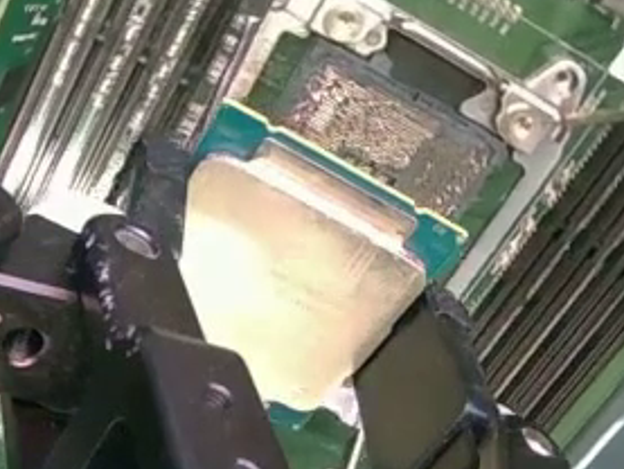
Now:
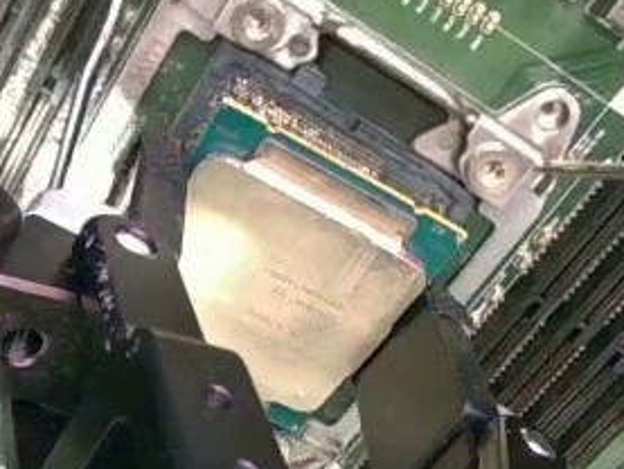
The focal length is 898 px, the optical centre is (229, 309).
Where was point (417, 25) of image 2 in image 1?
[460, 18]
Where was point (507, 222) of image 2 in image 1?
[534, 166]
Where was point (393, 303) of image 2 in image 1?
moved
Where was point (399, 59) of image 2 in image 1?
[448, 44]
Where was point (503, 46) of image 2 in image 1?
[525, 30]
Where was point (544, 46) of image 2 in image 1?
[555, 29]
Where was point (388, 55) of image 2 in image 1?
[440, 41]
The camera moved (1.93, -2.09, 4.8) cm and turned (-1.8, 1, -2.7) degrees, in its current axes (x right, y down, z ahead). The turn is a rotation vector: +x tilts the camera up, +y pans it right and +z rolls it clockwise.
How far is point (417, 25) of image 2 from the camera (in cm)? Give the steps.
In image 1: (460, 18)
Lens distortion: small
Without the rotation = (460, 18) rotated by (1.8, -1, 2.7) degrees = (460, -1)
Parallax in x = 460 - 417 = 43 px
Pixels from centre = 460 - 229 = 231 px
Depth = (focal length * move right - pixels from centre * move ahead) / parallax = (898 * 1.93 - 231 * 4.8) / 43 = (1733.14 - 1108.8) / 43 = 624.34 / 43 = 14.5 cm
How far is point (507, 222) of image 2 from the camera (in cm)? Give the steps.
In image 1: (534, 166)
Lens distortion: small
Without the rotation = (534, 166) rotated by (1.8, -1, 2.7) degrees = (525, 152)
Parallax in y = 152 - 222 = -70 px
Pixels from centre = 152 - 309 = -157 px
Depth = (focal length * move down - pixels from centre * move ahead) / parallax = (898 * (-2.09) - (-157) * 4.8) / (-70) = (-1876.82 - (-753.6)) / (-70) = -1123.22 / (-70) = 16.0 cm
